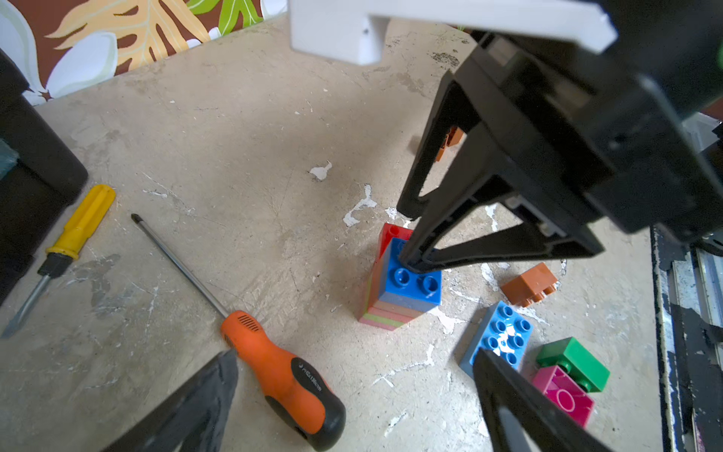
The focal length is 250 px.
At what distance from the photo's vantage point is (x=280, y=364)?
0.172 meters

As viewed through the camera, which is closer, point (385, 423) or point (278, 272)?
point (385, 423)

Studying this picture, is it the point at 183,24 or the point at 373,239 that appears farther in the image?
the point at 183,24

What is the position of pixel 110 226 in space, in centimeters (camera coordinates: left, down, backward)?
(23.4, 0.4, -23.8)

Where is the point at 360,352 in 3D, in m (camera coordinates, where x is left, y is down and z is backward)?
(-0.001, 0.101, -0.208)

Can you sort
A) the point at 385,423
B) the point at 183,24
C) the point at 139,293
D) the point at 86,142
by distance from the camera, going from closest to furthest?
the point at 385,423 → the point at 139,293 → the point at 86,142 → the point at 183,24

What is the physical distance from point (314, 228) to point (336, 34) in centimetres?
20.2

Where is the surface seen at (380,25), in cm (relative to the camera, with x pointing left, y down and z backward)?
(-0.7, -5.6, -7.8)

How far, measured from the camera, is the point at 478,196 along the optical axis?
0.289 feet

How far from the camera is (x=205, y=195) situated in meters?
0.269

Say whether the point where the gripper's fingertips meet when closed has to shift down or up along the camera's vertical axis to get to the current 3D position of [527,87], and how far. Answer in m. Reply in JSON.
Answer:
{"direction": "up", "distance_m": 0.090}

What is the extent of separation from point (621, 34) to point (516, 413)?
0.101 meters

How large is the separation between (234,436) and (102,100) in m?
0.407

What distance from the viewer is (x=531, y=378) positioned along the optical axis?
21.3cm

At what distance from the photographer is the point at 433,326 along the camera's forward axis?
226mm

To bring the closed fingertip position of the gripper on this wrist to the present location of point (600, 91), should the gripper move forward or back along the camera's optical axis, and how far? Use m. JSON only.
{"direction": "back", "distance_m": 0.036}

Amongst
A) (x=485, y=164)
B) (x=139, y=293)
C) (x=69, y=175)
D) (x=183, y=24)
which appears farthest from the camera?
(x=183, y=24)

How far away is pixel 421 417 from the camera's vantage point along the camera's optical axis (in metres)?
0.190

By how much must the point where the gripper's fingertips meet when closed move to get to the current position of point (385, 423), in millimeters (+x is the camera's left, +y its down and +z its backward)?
(-19, 88, -90)

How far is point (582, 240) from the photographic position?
9.0cm

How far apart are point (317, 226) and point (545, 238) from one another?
20.3 cm

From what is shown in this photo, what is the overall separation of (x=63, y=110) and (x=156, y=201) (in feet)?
0.645

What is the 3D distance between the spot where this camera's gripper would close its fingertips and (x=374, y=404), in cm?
12.4

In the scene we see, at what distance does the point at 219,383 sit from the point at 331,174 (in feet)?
0.810

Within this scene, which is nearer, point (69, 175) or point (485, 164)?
point (485, 164)

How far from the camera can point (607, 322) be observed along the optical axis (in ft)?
0.819

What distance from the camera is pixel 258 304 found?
217 millimetres
